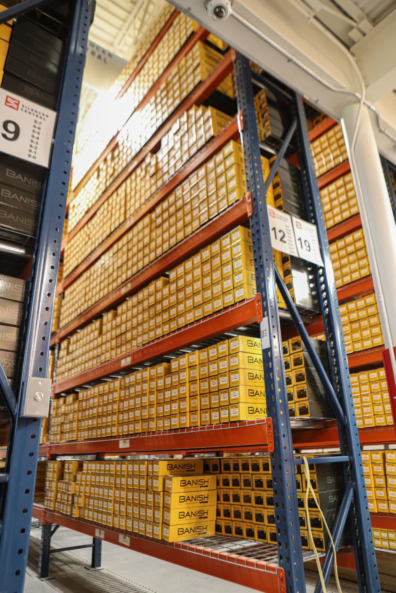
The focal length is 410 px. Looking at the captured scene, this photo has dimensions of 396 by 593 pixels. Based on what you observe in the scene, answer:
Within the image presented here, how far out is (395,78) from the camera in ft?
9.75

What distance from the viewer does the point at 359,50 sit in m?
3.22

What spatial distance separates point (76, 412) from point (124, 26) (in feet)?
23.7

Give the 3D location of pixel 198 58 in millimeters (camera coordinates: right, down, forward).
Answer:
(2, -2174, 3699)

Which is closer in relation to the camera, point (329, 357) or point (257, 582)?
point (257, 582)

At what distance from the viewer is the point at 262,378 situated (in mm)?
2615

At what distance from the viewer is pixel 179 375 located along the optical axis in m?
3.06

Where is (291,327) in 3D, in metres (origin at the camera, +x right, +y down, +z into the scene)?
(0.69, 0.23, 2.99)

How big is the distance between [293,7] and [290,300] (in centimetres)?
209

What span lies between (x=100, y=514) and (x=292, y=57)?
3.99 metres

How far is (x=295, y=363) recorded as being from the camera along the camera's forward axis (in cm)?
267

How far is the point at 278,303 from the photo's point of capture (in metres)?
2.77

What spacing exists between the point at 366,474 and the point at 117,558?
3.22 meters

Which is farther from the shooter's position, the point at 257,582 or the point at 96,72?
the point at 96,72

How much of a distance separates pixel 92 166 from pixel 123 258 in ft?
7.44

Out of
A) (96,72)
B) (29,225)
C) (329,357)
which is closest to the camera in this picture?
(29,225)

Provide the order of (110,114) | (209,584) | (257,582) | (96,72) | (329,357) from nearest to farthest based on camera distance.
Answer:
(257,582), (329,357), (209,584), (96,72), (110,114)

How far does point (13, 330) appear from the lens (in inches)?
55.4

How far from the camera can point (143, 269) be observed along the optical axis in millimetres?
3898

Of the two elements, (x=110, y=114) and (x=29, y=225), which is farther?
(x=110, y=114)

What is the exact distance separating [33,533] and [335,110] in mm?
7381

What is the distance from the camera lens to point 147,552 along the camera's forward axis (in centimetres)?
280

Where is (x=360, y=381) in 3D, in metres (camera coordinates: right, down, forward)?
(1.45, 0.76, 3.62)
